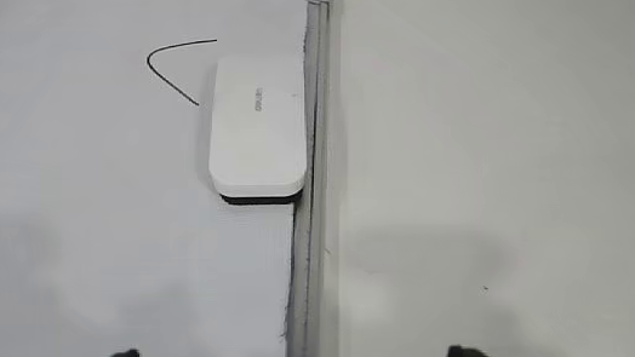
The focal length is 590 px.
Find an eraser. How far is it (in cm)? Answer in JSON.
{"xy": [258, 128], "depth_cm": 39.6}
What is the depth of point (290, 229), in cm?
36.7
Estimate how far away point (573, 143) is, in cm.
42.5
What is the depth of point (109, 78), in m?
0.452
